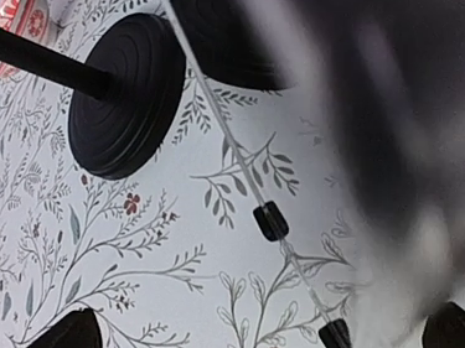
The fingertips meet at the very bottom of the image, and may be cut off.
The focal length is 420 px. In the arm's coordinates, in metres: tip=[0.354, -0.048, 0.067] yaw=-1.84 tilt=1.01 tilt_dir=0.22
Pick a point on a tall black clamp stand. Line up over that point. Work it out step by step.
Tall black clamp stand: pixel (132, 77)
Going straight down, the gripper lands at: (363, 314)
Gap right in the image ≈ -0.125 m
Gap up in the image ≈ 0.133 m
Image right, in the arm's axes = (cos(yaw), sin(yaw)) = (cos(-1.84), sin(-1.84)) = (-0.266, -0.964)
Image up, in the arm's axes = (-sin(yaw), cos(yaw)) = (0.964, -0.266)
Move = gap right × image right + gap up × image up = -0.125 × (-0.266, -0.964) + 0.133 × (0.964, -0.266) = (0.161, 0.085) m
Target = tip + move = (0.354, -0.048) + (0.161, 0.085) = (0.515, 0.037) m
Length of the move = √(0.161² + 0.085²) = 0.182 m
Lined up before the move (within 0.02 m)? 0.182 ≥ 0.02, so no
